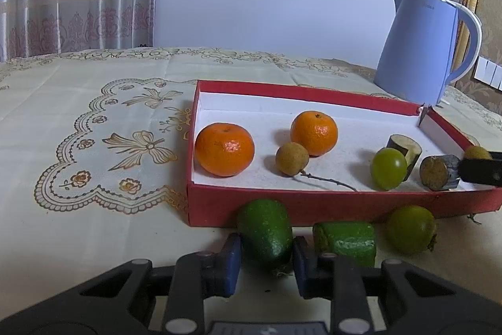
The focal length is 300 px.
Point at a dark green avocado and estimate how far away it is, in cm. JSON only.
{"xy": [265, 230], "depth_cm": 14.5}
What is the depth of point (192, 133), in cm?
21.1
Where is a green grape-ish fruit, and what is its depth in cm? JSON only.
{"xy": [388, 169], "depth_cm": 23.3}
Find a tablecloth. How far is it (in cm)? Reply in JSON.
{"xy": [59, 165], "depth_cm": 20.3}
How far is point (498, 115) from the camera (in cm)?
67.5
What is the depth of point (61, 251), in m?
0.139
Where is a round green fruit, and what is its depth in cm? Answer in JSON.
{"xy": [411, 235], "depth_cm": 17.4}
